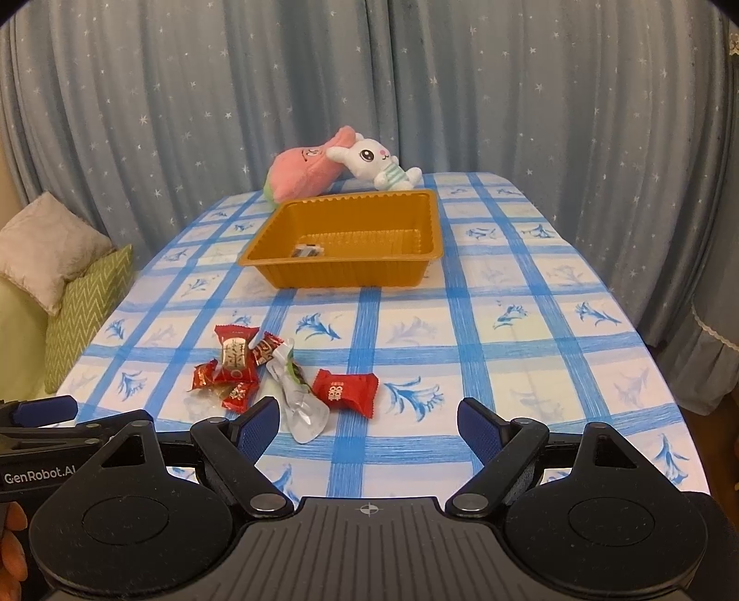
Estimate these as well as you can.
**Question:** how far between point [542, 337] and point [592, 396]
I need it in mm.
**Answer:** 95

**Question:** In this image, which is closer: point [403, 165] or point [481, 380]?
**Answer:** point [481, 380]

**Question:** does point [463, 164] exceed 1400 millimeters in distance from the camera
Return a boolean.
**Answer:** false

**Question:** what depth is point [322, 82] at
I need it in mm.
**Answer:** 801

